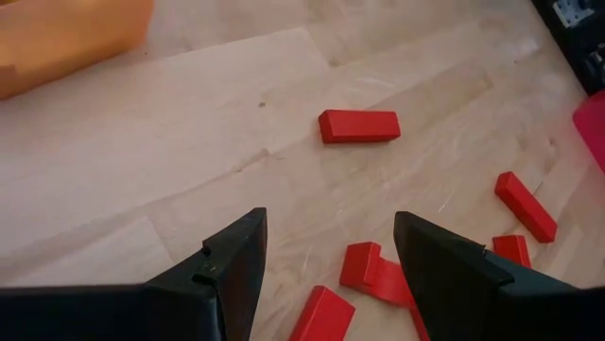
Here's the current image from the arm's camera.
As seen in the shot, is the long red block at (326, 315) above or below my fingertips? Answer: below
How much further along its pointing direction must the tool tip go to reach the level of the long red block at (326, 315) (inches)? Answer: 2.4 in
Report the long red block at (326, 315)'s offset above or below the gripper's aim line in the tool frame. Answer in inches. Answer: 4.0 in down
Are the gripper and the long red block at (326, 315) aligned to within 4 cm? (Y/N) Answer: N
